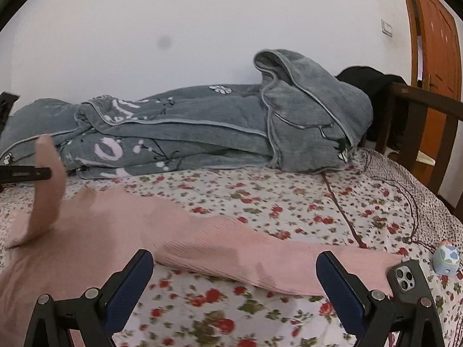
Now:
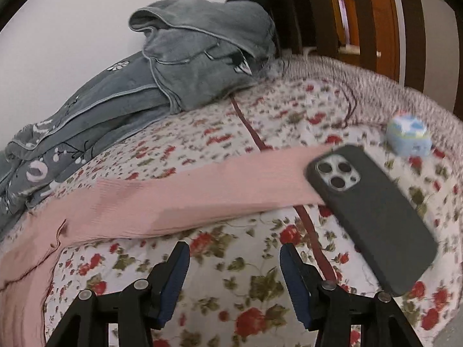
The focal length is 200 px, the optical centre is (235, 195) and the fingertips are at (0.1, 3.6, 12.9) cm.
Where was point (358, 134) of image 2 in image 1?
[417, 251]
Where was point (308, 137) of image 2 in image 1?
[388, 245]
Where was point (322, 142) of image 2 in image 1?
[396, 251]
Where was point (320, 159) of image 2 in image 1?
[397, 266]
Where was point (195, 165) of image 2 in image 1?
[308, 238]
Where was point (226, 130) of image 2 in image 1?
[327, 212]
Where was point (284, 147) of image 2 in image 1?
[373, 248]
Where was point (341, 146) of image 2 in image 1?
[407, 259]
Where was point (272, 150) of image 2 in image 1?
[366, 248]
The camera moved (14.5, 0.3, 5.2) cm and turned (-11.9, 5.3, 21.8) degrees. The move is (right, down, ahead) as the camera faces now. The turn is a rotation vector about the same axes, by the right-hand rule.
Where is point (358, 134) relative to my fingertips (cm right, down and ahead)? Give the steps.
Same point in image 1: (417, 251)
Lens distortion: too large to triangulate
Depth: about 20.3 cm
Right of the camera: about 15.3 cm
Down from the camera: about -7.5 cm
Offset = (right, down, depth) - fingertips = (15.3, -7.5, 20.3) - (0.1, 3.6, 12.9) = (15.2, -11.1, 7.4) cm
If I closed now, would that point be between the fingertips? no
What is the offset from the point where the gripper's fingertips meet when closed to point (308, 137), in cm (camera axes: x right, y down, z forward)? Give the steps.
Same point in image 1: (388, 245)
Lens distortion: too large to triangulate
Depth: about 22.7 cm
Right of the camera: about 9.1 cm
Down from the camera: about -7.2 cm
Offset = (right, down, depth) - fingertips = (9.1, -7.2, 22.7) - (0.1, 3.6, 12.9) = (9.0, -10.8, 9.8) cm
If I closed now, would that point be between the fingertips? no
